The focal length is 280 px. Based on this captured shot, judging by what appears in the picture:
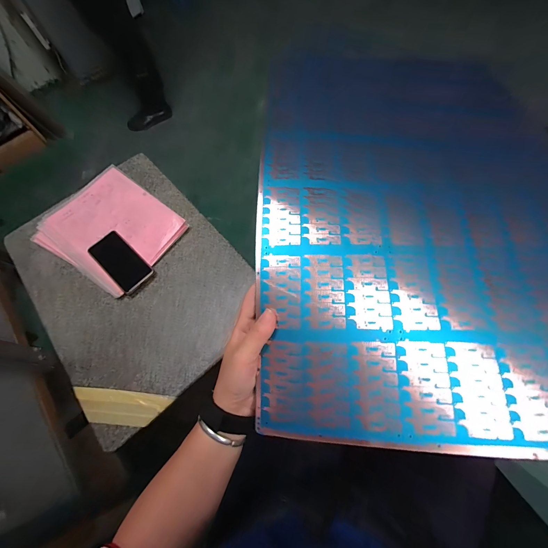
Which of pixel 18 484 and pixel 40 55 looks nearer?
pixel 18 484

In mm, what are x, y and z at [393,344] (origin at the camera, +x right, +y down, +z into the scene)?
(114, 67, 262)

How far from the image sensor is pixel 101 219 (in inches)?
27.22

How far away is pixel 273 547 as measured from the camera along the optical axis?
9.85 inches

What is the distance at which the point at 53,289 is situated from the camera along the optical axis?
631 mm

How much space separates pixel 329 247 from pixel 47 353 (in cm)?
55.7

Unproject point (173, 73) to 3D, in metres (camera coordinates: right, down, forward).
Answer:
(-0.671, -1.341, 1.843)

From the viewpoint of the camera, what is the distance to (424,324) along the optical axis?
26.5 cm

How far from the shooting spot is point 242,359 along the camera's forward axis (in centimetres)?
27.5

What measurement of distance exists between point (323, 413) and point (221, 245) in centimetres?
46.7

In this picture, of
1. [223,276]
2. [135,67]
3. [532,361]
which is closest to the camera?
[532,361]

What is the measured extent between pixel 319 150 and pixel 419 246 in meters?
0.176

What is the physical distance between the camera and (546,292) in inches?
10.73

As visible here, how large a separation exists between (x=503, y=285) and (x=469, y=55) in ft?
7.057

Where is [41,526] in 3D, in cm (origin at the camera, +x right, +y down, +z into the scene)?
(-28.4, 30.9, 33.7)

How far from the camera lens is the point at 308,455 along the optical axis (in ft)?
1.319

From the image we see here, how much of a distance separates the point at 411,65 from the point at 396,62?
0.336ft

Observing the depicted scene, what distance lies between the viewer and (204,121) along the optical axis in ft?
5.835

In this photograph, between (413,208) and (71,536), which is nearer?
(413,208)

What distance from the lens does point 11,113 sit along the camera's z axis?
5.174 ft

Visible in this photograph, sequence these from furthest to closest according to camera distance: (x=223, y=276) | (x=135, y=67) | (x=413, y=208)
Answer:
(x=135, y=67) > (x=223, y=276) > (x=413, y=208)

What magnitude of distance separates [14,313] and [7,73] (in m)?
2.200

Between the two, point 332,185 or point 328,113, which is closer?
point 332,185
